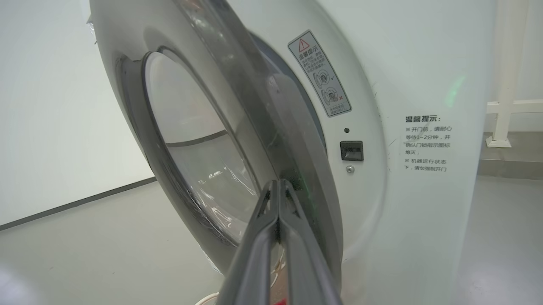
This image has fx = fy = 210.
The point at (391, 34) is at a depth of 14.4 cm.
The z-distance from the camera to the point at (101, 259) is 88.8 cm.
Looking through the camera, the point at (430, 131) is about 15.2 cm away.
